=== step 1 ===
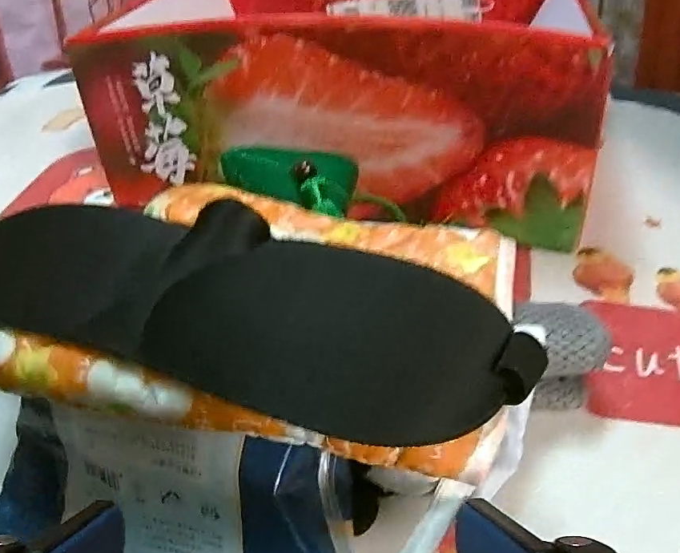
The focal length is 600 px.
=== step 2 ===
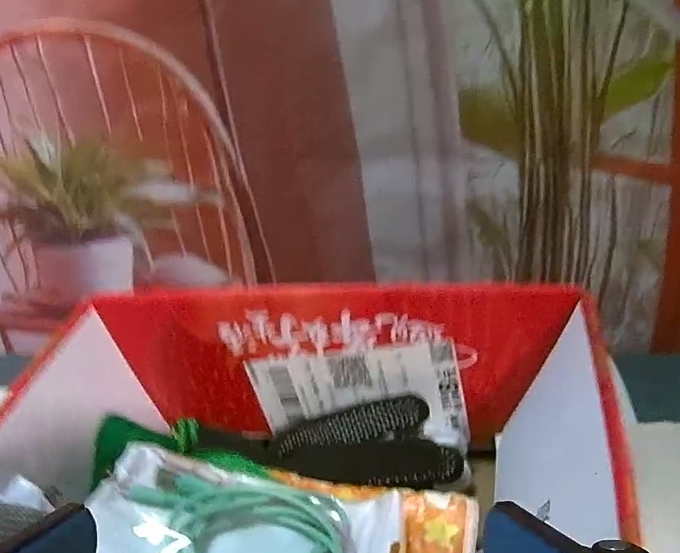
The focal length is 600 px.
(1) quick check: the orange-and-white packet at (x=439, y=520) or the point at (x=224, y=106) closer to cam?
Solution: The orange-and-white packet at (x=439, y=520)
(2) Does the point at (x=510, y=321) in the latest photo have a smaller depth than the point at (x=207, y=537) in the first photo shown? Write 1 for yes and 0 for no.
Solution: 0
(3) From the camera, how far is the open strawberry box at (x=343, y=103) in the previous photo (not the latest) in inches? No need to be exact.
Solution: 12 inches
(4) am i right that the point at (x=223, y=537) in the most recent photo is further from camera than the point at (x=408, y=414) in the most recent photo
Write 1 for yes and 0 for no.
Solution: 0
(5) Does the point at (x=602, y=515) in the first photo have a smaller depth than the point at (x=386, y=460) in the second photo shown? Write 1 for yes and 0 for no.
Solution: 1
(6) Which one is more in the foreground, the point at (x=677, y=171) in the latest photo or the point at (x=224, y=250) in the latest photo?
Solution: The point at (x=677, y=171) in the latest photo
